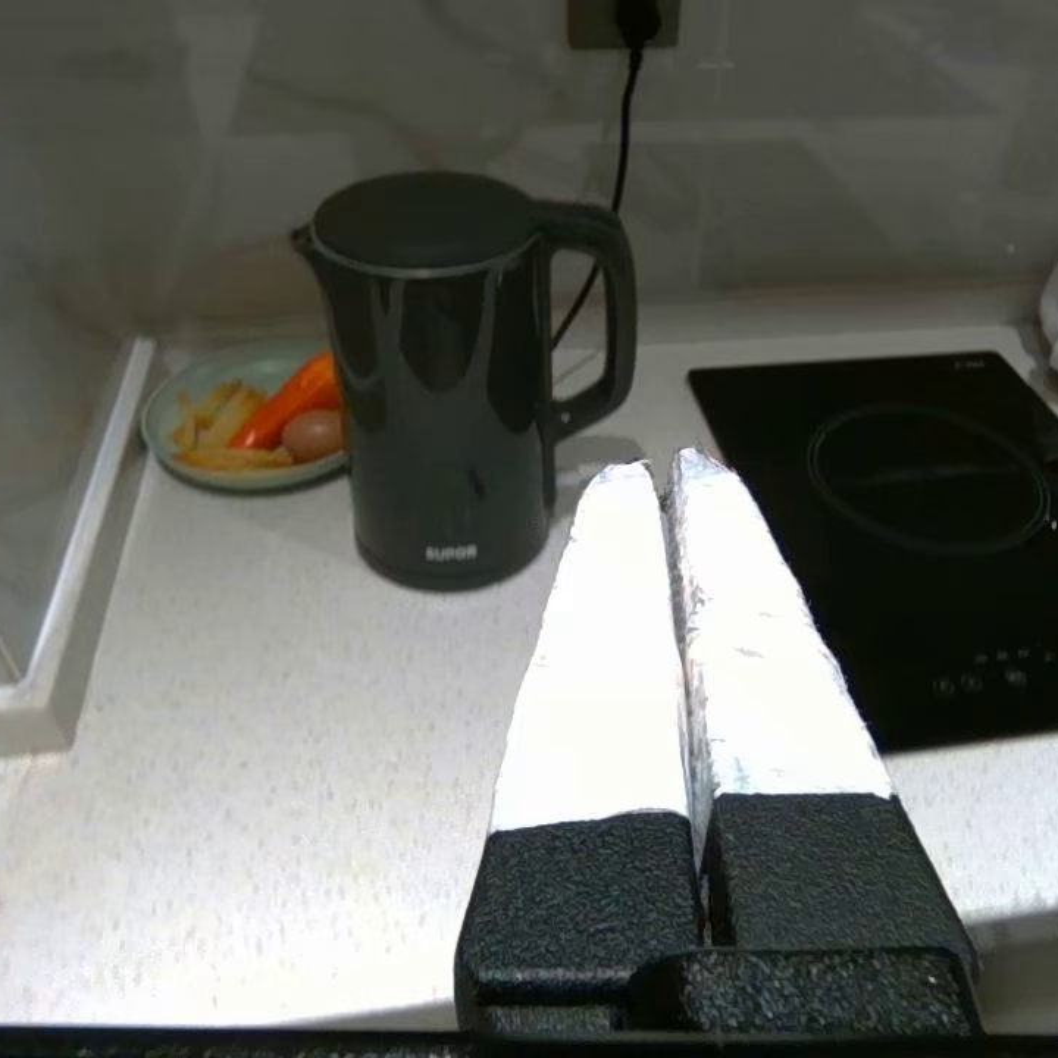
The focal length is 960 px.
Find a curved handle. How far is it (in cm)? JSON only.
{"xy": [582, 229], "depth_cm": 56.1}
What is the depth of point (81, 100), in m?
0.709
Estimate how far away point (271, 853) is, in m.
0.509
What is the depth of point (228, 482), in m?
0.718
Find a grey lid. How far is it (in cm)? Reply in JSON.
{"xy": [419, 222], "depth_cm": 54.7}
